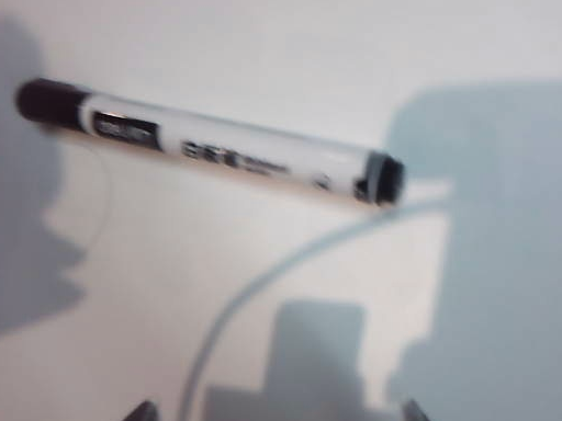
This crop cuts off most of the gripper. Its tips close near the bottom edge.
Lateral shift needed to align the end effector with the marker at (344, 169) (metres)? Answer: 0.013 m to the right
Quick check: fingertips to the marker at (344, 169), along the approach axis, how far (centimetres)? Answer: Around 6.6 cm
